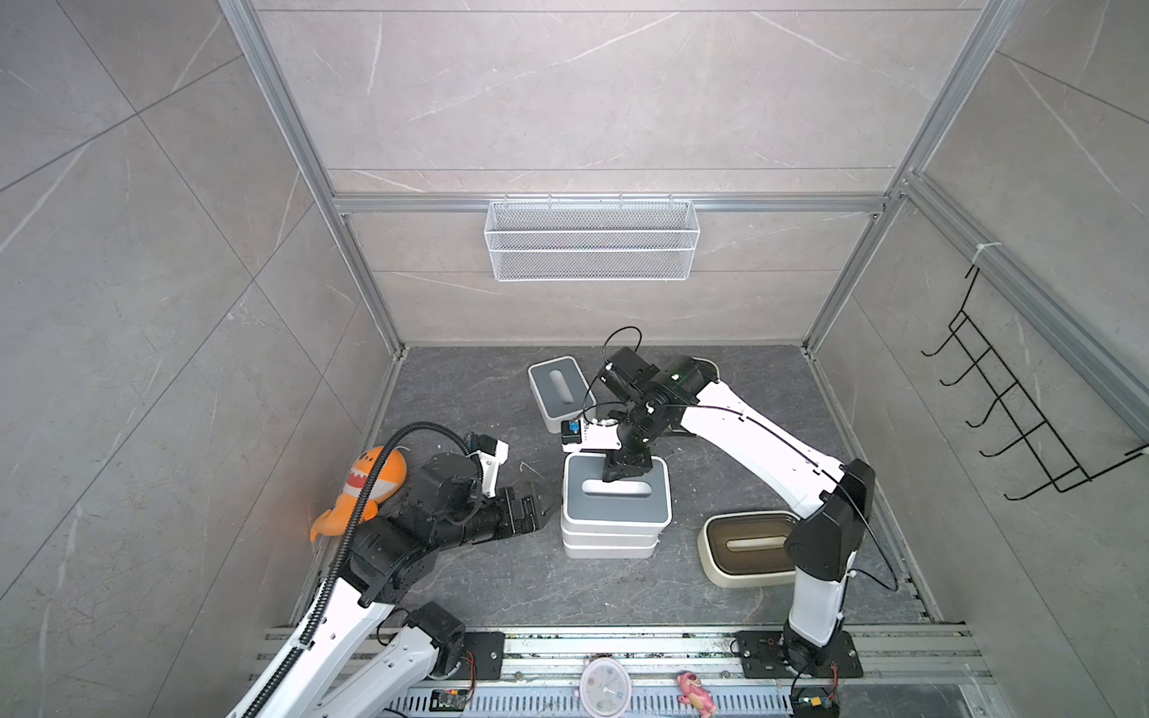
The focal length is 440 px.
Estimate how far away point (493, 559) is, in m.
0.86
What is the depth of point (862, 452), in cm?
107.3
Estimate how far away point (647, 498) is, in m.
0.74
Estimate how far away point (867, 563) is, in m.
0.86
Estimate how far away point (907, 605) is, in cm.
81.1
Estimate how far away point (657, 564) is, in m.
0.85
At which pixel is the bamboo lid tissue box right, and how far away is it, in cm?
(572, 536), 80.1 cm
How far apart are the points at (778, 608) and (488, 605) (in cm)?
53.7
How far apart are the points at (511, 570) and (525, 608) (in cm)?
7.5
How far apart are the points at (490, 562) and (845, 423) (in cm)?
93.6
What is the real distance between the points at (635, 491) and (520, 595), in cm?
29.3
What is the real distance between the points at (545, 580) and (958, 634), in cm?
75.2
